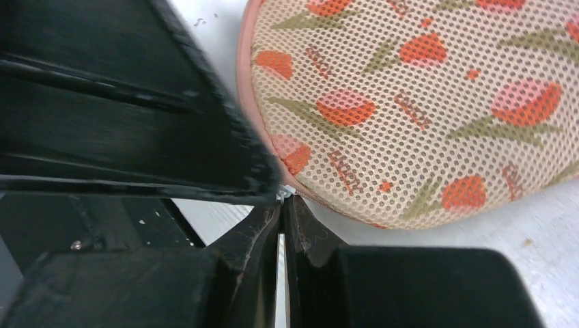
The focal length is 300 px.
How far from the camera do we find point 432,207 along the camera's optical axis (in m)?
0.134

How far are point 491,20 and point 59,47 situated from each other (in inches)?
7.13

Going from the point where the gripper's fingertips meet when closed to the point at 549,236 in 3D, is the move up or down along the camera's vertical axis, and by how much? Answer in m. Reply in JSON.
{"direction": "down", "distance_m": 0.023}

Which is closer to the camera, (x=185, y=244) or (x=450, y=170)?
(x=450, y=170)

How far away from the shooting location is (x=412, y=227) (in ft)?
0.450

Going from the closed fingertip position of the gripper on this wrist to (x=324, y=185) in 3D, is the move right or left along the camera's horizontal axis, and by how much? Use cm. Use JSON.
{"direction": "right", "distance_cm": 2.0}

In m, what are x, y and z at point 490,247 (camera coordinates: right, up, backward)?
(0.120, -0.050, -0.173)

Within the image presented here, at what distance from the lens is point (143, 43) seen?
7.0 centimetres

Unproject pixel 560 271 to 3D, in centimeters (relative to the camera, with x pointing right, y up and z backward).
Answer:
(15.3, -6.0, -16.4)

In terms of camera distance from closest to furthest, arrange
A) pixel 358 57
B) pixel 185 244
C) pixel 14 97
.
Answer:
1. pixel 14 97
2. pixel 358 57
3. pixel 185 244

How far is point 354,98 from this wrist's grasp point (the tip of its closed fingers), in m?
0.063

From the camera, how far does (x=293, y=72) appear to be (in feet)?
0.523

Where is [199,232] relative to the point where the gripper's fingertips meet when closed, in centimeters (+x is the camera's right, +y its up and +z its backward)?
(-6.1, -3.2, -6.6)

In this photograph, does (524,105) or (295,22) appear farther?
(295,22)

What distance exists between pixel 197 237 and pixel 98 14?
174 mm

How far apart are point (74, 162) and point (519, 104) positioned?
177 millimetres

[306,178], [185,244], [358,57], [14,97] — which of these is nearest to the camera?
[14,97]

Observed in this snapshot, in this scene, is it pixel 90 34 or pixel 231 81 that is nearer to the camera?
pixel 90 34

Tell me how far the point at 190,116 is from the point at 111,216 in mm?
199

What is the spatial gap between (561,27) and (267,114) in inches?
5.67

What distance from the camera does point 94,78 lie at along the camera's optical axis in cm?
6.8

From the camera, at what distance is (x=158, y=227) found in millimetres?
222

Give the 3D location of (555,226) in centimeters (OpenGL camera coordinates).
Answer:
(15.3, -3.6, -16.7)

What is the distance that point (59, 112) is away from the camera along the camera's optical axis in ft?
0.220

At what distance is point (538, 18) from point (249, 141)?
0.516ft

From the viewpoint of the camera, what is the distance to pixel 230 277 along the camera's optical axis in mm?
43

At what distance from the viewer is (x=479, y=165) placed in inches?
5.36
